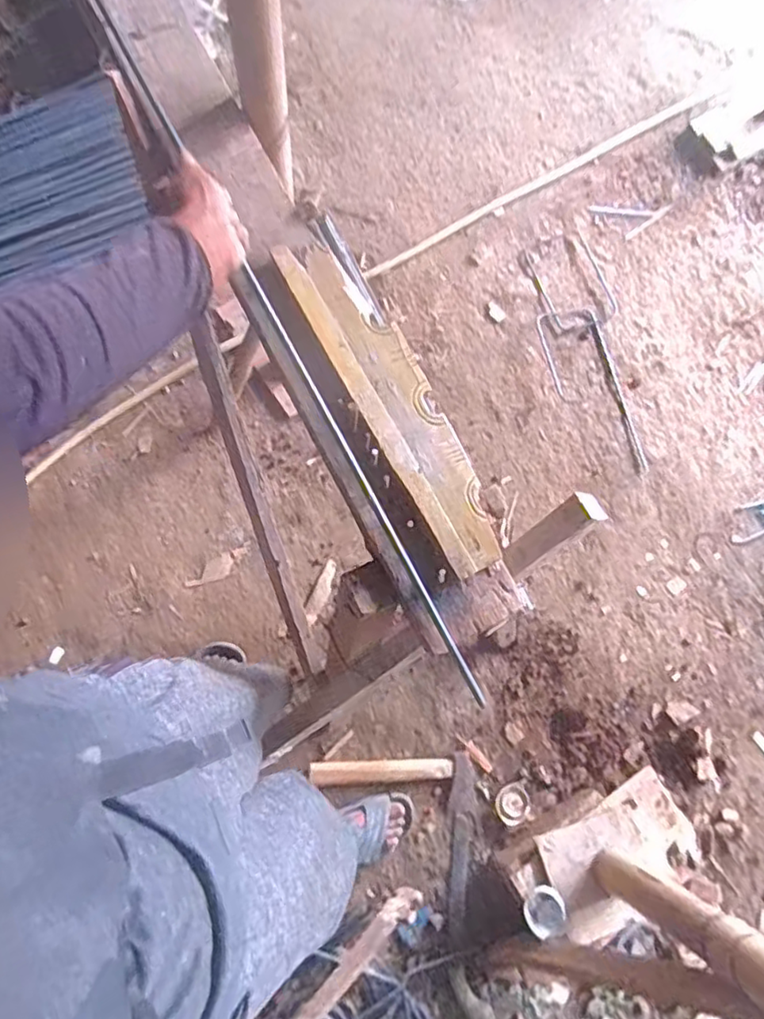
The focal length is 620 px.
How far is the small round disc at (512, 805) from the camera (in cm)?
132.1
